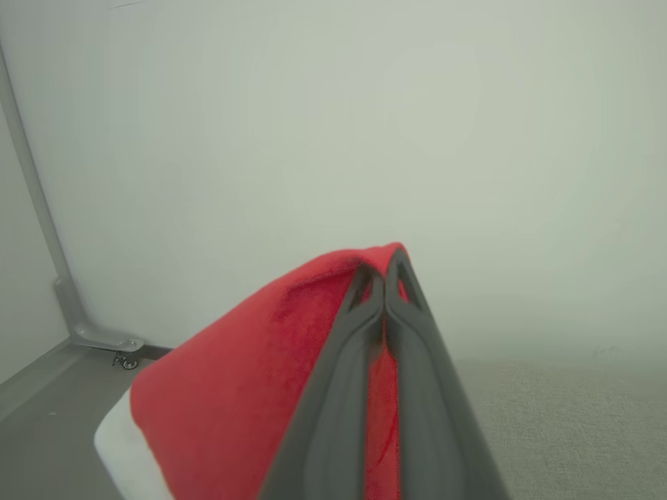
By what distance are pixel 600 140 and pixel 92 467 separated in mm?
1113

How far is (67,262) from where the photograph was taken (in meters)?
0.978

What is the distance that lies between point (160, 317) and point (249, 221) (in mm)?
410

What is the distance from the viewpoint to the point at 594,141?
516mm

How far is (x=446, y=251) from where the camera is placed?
65.8cm

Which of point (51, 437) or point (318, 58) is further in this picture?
point (51, 437)

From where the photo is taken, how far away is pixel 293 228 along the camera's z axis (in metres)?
0.745

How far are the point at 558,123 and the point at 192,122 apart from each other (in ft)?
2.199

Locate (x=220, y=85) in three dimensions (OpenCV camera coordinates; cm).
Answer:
(-20.9, -30.7, 68.9)

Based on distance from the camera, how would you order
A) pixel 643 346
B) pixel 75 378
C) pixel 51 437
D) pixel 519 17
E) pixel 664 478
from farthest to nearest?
1. pixel 75 378
2. pixel 51 437
3. pixel 643 346
4. pixel 519 17
5. pixel 664 478

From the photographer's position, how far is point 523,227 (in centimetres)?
59.7

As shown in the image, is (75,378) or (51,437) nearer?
(51,437)

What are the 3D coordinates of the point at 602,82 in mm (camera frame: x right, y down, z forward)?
(403, -253, 488)

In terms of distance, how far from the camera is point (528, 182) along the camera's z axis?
0.569 meters

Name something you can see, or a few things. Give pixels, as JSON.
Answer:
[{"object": "red cloth", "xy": [234, 376]}]

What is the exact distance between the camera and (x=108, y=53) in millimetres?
739

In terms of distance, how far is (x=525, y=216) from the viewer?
58.8 centimetres

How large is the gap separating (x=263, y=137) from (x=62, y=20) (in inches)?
18.77
